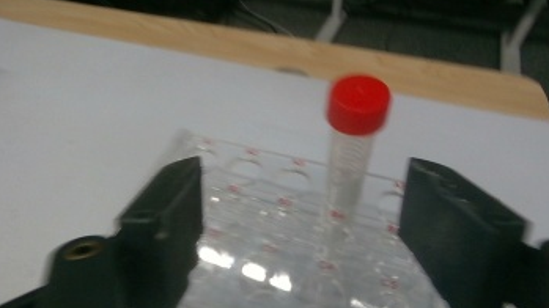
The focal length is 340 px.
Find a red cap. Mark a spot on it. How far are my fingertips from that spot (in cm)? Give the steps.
Where the fingertips would meet: pixel (295, 182), depth: about 11.2 cm
Red cap: pixel (361, 96), depth: about 11.1 cm
Forward = object depth - fingertip depth = 11.1 - 11.2 = -0.1 cm
Right of the fingertips: about 2.1 cm
Down from the fingertips: about -2.8 cm
Straight-line distance = sqrt(forward^2 + right^2 + down^2) = sqrt((-0.1)^2 + 2.1^2 + (-2.8)^2) = 3.5 cm
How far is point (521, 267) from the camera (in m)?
0.067
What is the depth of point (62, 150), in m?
0.276
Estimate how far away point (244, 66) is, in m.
0.344
